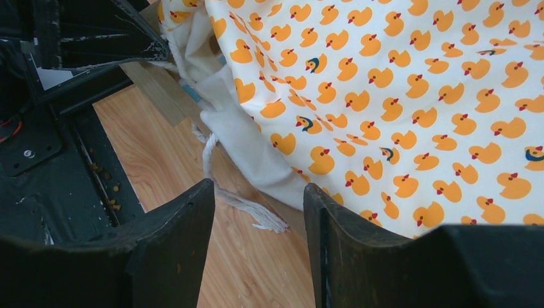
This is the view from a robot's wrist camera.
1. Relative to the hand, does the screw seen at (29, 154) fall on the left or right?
left
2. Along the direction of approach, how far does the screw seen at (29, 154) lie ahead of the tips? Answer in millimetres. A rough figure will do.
approx. 128 mm
